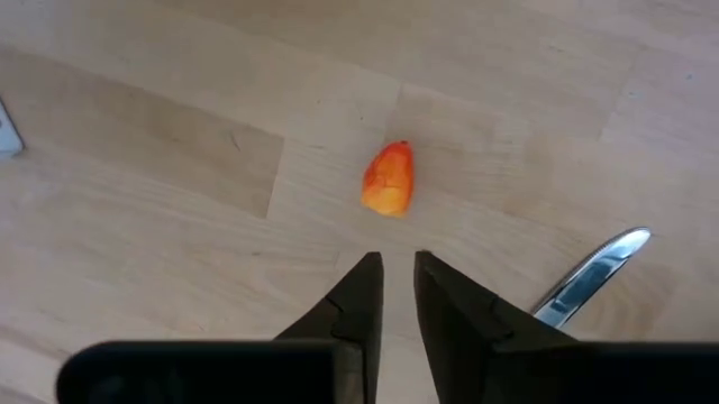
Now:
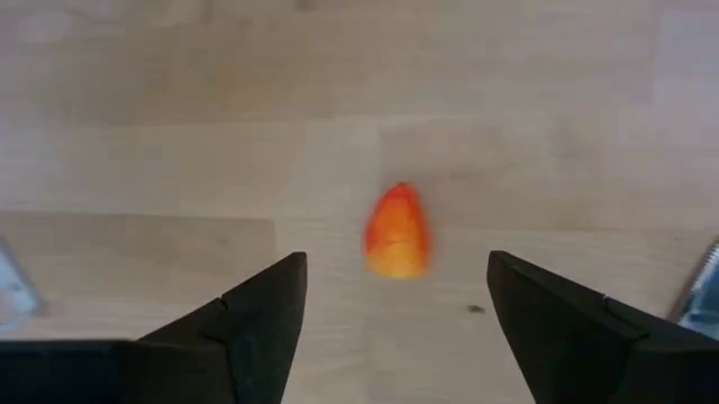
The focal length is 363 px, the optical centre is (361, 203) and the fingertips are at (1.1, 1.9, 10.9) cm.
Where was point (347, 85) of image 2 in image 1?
[383, 45]
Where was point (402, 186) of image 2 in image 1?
[404, 144]
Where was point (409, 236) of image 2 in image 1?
[402, 185]
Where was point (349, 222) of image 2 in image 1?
[348, 158]
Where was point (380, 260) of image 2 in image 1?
[374, 198]
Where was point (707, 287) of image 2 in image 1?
[575, 281]
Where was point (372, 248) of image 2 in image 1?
[370, 186]
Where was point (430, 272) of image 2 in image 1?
[407, 215]
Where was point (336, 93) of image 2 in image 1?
[374, 49]
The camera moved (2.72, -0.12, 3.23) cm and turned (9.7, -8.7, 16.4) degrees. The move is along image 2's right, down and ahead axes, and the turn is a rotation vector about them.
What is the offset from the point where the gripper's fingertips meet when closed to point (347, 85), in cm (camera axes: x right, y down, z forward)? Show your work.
Match in image 1: (383, 45)
Lens distortion: small
With the camera's turn undone = (383, 45) rotated by (-9.7, 8.7, -16.4) degrees = (400, 104)
Disparity in x = 400 − 347 = 53 px
Pixels from centre = 400 − 361 = 39 px
Depth = (focal length × move right − pixels from centre × move ahead) / disparity = (363 × 2.72 − 39 × 3.23) / 53 = (987.36 − 125.97) / 53 = 861.39 / 53 = 16.3 cm
Right of the camera = (x − centre x) × depth / focal length = (347 − 361) × 16.3 / 363 = -0.6 cm
Down from the camera = (y − centre y) × depth / focal length = (85 − 203) × 16.3 / 363 = -5.3 cm
From the fingertips = (right, down, depth) − fingertips = (-0.6, -5.3, 16.3) − (1.1, 1.9, 10.9) = (-1.7, -7.2, 5.4) cm
Between the fingers? no
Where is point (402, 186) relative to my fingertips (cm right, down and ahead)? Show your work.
Match in image 1: (404, 144)
Lens distortion: small
With the camera's turn undone = (404, 144) rotated by (-9.7, 8.7, -16.4) degrees = (449, 187)
Disparity in x = 449 − 402 = 47 px
Pixels from centre = 449 − 361 = 88 px
Depth = (focal length × move right − pixels from centre × move ahead) / disparity = (363 × 2.72 − 88 × 3.23) / 47 = (987.36 − 284.24) / 47 = 703.12 / 47 = 15.0 cm
Right of the camera = (x − centre x) × depth / focal length = (402 − 361) × 15.0 / 363 = 1.7 cm
Down from the camera = (y − centre y) × depth / focal length = (186 − 203) × 15.0 / 363 = -0.7 cm
From the fingertips = (right, down, depth) − fingertips = (1.7, -0.7, 15.0) − (1.1, 1.9, 10.9) = (0.6, -2.6, 4.1) cm
Between the fingers? no
